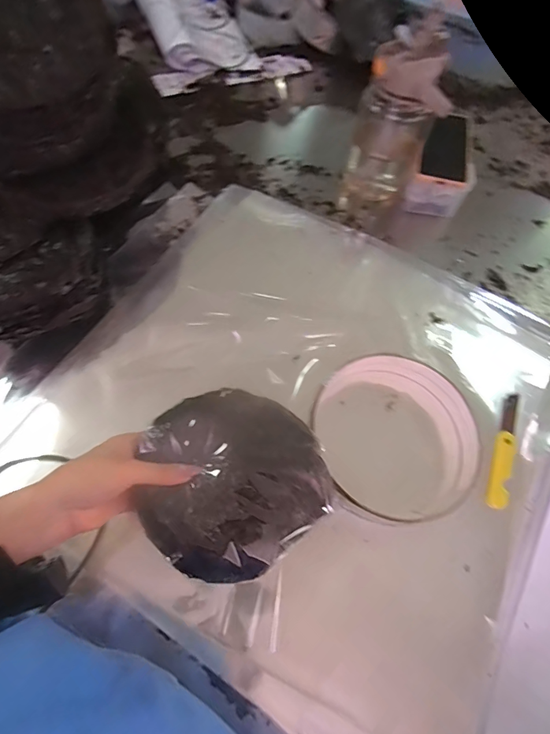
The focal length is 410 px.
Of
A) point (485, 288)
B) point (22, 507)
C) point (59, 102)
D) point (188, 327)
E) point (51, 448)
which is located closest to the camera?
point (22, 507)

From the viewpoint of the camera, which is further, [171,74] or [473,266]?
[171,74]

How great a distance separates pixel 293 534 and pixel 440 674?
0.665ft

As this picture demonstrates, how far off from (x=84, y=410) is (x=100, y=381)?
38 mm

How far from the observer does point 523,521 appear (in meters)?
0.446

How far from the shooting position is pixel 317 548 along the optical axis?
0.430m

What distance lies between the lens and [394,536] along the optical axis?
432mm

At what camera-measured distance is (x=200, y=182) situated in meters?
0.662

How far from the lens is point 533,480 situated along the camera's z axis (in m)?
0.462

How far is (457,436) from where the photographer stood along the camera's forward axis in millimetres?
462

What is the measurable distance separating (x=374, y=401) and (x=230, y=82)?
2.238ft

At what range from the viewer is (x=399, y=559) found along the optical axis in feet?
1.400

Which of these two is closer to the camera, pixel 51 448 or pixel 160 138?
pixel 51 448

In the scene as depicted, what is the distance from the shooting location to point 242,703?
0.367 metres

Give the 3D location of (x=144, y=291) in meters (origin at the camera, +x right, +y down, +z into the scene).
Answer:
(-0.176, -0.102, 0.550)

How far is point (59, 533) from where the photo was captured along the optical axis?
1.083 ft

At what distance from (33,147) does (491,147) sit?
75.1 centimetres

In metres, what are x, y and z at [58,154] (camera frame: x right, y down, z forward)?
(-0.236, -0.231, 0.442)

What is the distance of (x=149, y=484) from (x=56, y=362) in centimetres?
23.1

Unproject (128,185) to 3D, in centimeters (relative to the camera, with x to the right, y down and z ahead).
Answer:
(-17.5, -21.7, 48.5)

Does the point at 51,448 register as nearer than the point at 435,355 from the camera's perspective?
Yes

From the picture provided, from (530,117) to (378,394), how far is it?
0.726 metres

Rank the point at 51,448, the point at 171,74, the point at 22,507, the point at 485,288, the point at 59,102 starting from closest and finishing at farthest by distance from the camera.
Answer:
1. the point at 22,507
2. the point at 59,102
3. the point at 51,448
4. the point at 485,288
5. the point at 171,74
